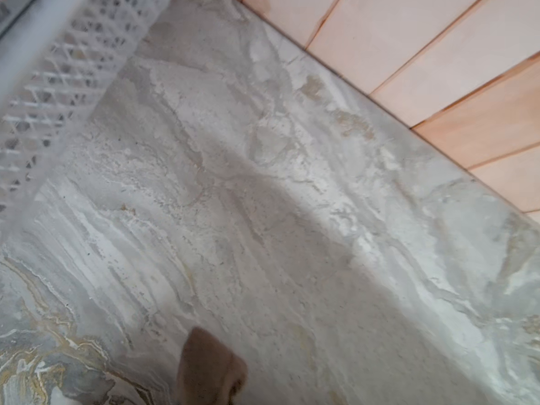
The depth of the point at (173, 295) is 20.1 cm.
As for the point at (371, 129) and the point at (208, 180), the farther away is the point at (371, 129).
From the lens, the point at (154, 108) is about 22.0 cm away.
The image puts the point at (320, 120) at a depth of 26.8 cm.
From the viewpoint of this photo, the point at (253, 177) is 23.8 cm away.
